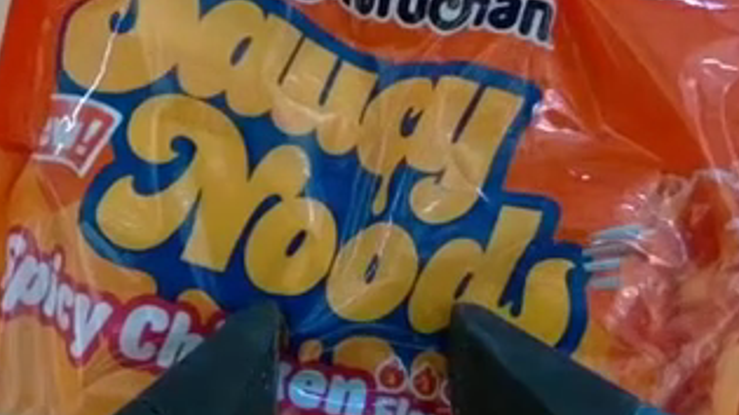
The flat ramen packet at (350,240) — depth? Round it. Around 4 inches.
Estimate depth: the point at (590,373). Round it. Around 3 inches.
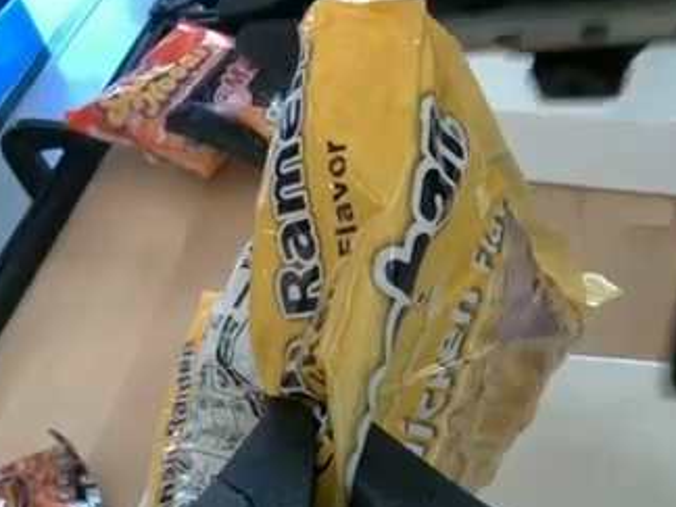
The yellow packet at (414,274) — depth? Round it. Around 4 inches.
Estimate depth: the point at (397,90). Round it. Around 4 inches.
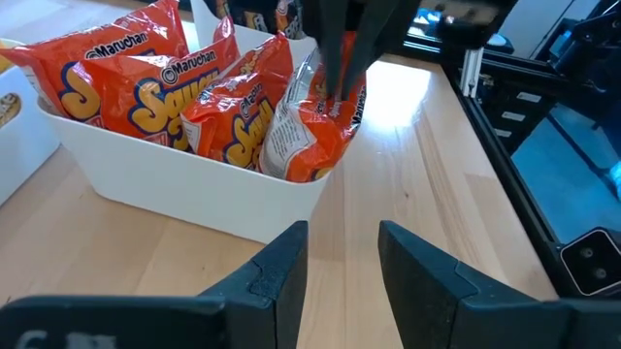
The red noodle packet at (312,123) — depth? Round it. Around 7 inches.
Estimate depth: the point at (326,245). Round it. Around 10 inches.
